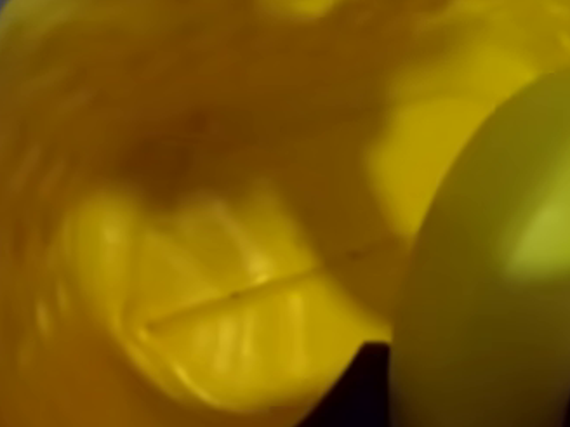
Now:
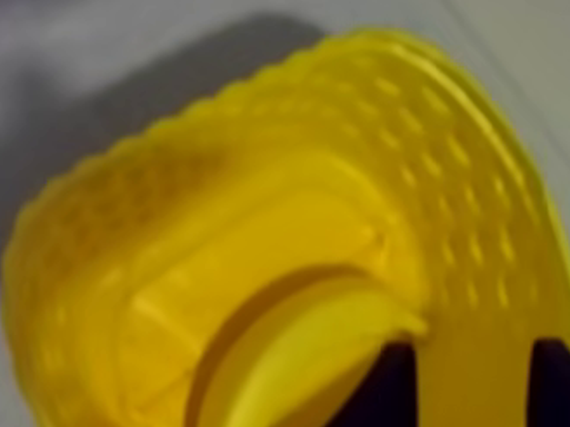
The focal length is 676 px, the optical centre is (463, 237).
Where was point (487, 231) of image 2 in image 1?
out of view
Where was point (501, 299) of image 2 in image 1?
out of view
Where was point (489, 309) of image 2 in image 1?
out of view
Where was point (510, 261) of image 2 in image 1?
out of view
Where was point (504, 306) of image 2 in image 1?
out of view
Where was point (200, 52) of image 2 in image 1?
out of view
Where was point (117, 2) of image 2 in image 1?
out of view
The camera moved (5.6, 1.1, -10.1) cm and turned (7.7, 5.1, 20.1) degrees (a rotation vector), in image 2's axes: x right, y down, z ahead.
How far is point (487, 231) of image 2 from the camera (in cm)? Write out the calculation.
Match in image 1: out of view, so can't triangulate
Depth ~ 33.5 cm
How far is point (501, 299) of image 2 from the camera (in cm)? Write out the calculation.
Match in image 1: out of view, so can't triangulate
Depth ~ 33.8 cm
